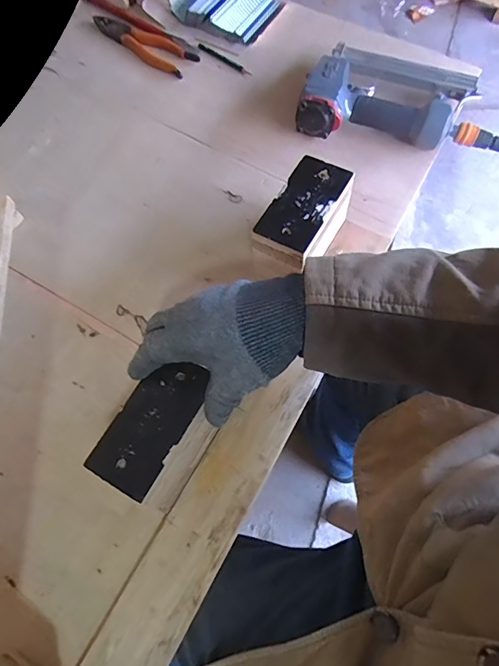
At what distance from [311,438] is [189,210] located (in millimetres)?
573

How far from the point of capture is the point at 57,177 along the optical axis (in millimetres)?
573

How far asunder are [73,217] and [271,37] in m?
0.412

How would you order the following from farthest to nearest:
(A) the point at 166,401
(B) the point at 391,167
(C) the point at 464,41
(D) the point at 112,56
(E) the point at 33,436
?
(C) the point at 464,41
(D) the point at 112,56
(B) the point at 391,167
(E) the point at 33,436
(A) the point at 166,401

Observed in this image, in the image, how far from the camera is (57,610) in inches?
14.79

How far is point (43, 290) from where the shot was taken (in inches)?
20.10

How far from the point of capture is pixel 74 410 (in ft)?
1.478

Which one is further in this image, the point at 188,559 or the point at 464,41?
the point at 464,41

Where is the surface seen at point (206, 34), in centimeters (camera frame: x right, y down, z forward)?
(-6.6, -46.0, 66.6)

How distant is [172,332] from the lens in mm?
327

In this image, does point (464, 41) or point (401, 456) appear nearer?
point (401, 456)

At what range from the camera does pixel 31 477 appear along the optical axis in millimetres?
421

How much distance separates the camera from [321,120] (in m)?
0.569

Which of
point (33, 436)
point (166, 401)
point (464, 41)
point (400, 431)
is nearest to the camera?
point (166, 401)

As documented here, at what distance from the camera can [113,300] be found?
0.504 metres

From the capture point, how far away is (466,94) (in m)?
0.591

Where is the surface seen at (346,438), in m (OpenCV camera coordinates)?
(0.183, 0.199, 0.813)

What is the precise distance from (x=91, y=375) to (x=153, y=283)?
0.129 metres

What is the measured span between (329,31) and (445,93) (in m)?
0.207

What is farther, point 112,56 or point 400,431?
point 112,56

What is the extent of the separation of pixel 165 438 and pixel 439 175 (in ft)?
4.263

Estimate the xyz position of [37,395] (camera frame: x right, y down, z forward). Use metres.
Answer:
(-0.225, 0.066, 0.459)

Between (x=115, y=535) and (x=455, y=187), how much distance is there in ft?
4.332
